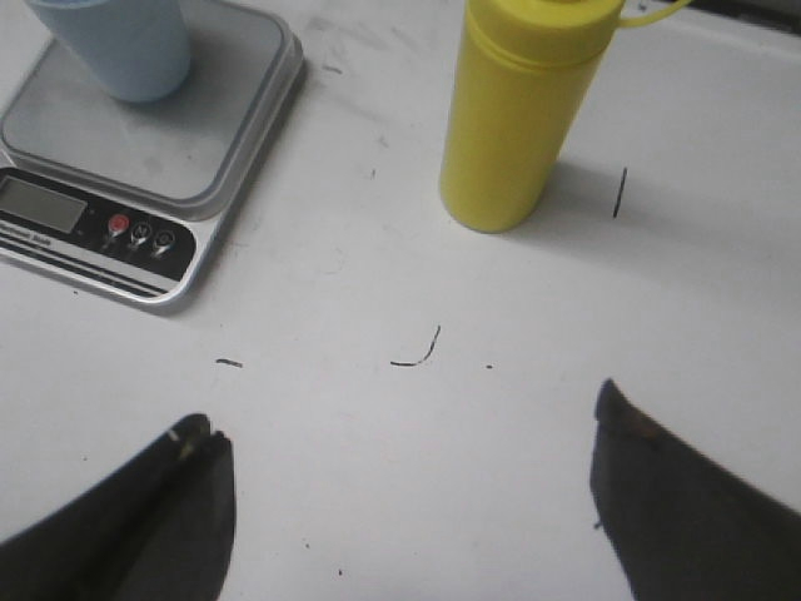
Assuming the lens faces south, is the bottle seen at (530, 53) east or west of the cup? west
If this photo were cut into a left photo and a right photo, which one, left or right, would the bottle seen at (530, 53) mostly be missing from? left
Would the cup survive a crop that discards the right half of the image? yes
